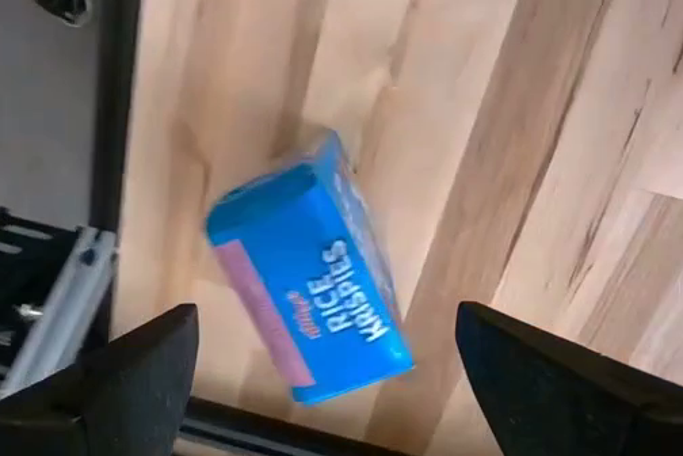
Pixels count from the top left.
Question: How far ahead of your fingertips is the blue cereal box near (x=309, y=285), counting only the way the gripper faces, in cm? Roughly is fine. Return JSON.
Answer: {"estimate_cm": 2}

